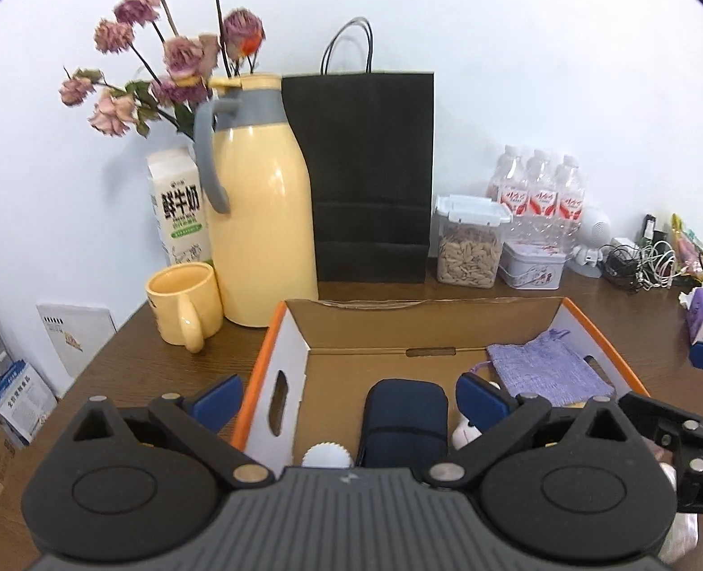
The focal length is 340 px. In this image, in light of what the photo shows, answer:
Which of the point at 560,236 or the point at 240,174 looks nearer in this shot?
the point at 240,174

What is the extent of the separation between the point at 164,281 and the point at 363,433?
1.064 feet

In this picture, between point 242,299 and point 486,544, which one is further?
point 242,299

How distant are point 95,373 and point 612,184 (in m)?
0.956

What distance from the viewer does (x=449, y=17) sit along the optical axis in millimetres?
423

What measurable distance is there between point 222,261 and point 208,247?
0.421 ft

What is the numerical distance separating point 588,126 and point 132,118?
78.4 centimetres

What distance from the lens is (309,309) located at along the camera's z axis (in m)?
0.345

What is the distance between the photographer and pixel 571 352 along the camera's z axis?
0.306 metres

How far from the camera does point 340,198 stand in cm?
49.0

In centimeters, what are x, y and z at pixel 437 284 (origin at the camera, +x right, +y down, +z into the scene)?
(13.7, -0.1, 52.7)

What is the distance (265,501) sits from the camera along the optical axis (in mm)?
49

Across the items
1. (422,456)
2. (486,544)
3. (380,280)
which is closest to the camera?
(486,544)

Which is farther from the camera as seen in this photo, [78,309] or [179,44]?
[78,309]

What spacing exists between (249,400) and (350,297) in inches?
11.62

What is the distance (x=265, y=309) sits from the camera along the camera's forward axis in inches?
16.13

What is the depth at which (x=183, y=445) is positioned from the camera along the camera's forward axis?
0.216 feet

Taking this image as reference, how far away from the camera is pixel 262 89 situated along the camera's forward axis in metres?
0.322

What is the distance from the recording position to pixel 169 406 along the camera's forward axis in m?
0.082

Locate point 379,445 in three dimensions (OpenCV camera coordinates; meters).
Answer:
(0.021, 0.119, 0.230)

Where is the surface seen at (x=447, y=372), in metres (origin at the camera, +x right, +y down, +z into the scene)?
(0.103, 0.093, 0.341)

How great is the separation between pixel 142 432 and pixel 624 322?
596 millimetres

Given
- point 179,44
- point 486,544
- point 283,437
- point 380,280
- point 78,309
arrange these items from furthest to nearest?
point 78,309 → point 380,280 → point 179,44 → point 283,437 → point 486,544
